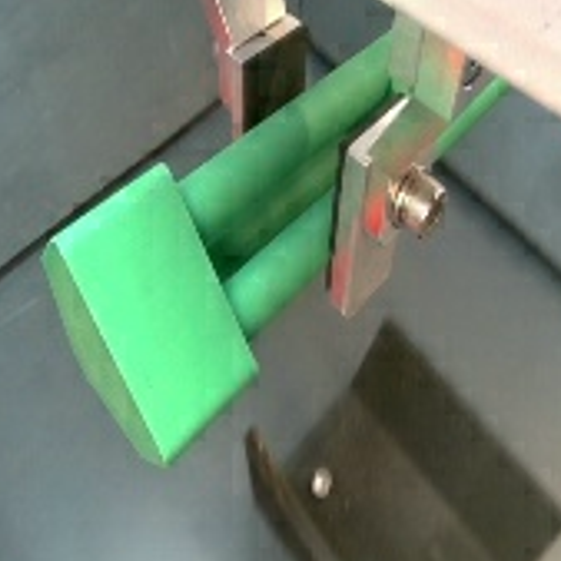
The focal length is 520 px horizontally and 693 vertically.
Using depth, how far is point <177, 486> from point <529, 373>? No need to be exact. It comes to 221 millimetres.
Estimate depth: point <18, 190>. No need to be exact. Estimated at 356 millimetres.
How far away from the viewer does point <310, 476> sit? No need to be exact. Somewhere near 287 millimetres.
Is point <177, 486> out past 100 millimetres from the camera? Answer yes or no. yes
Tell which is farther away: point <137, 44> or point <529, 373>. Point <137, 44>.
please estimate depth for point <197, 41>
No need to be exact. Its depth is about 409 millimetres.
